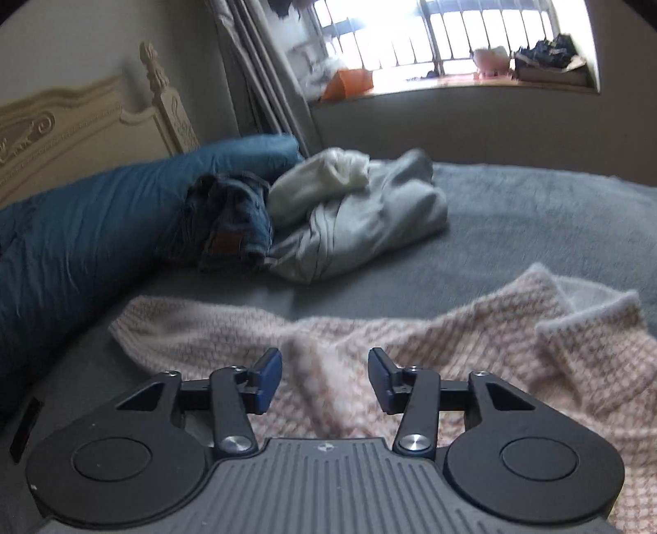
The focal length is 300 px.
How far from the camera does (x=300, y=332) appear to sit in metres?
0.317

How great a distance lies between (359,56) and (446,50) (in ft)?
1.940

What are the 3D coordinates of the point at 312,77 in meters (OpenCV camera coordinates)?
(-0.080, -1.186, 1.498)

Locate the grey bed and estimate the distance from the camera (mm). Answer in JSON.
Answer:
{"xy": [534, 217], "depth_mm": 395}

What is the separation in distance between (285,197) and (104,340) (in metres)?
0.473

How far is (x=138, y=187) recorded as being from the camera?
0.660m

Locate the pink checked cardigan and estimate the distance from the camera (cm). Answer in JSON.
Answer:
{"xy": [472, 349], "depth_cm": 25.5}

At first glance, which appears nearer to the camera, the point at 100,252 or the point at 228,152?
the point at 100,252

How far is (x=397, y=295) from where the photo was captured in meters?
0.365

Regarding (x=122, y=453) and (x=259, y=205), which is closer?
(x=122, y=453)

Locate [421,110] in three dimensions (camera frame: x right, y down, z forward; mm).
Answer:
(413, -745, 1140)

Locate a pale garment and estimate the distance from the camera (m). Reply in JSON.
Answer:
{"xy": [361, 222], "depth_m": 0.458}

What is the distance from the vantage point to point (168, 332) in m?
0.427

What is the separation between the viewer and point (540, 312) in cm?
24.9

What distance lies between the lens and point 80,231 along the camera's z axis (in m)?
0.549

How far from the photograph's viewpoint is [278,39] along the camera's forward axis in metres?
1.392

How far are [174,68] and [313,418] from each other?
1598 millimetres

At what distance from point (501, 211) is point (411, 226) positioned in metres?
0.161

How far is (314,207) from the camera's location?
57.4cm

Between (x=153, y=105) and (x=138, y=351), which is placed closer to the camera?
(x=138, y=351)
